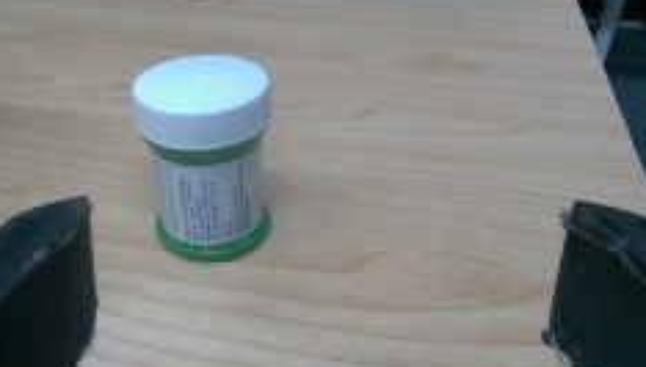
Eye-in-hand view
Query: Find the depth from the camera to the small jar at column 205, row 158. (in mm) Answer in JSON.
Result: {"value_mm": 168}
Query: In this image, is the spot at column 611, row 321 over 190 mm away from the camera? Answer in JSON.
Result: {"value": false}
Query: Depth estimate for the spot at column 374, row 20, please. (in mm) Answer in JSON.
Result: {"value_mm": 368}
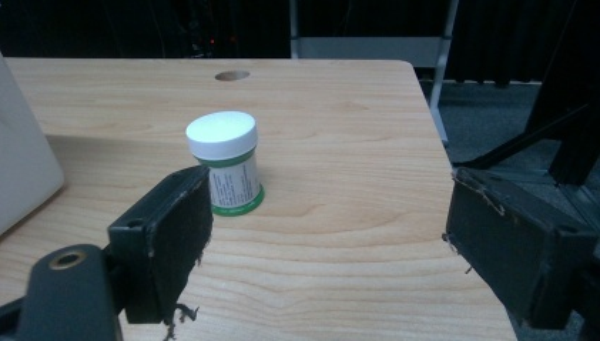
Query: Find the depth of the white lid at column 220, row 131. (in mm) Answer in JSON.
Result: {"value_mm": 172}
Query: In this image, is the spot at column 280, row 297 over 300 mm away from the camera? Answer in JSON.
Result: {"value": false}
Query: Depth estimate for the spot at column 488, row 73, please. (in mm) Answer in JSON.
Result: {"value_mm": 1920}
